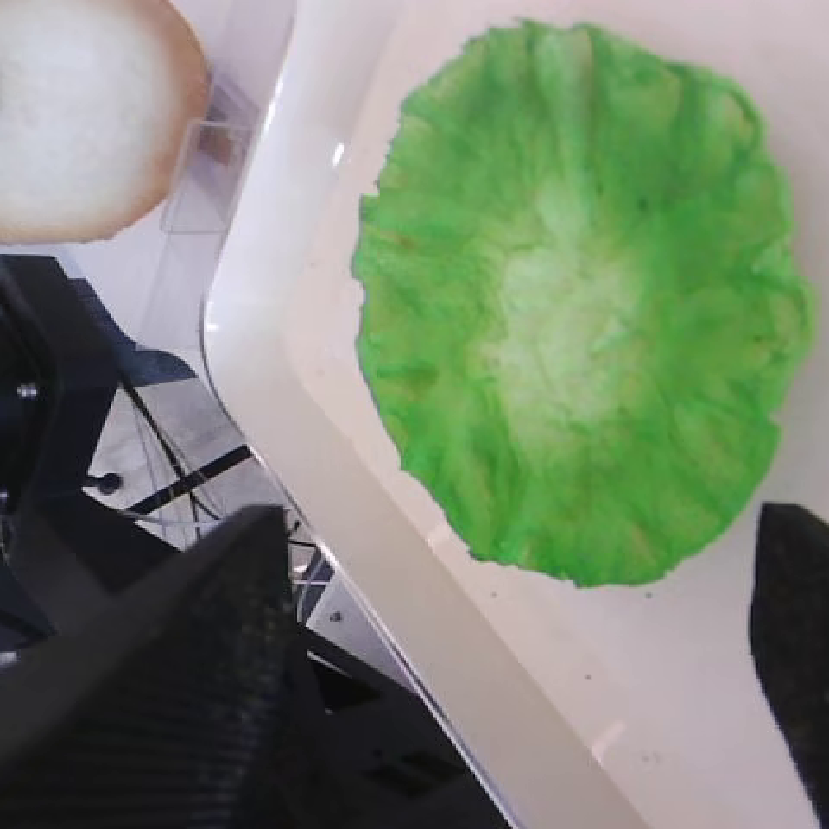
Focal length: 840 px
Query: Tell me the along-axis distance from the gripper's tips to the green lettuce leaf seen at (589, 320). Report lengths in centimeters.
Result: Around 7.5 cm
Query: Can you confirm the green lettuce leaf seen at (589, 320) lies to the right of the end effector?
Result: Yep
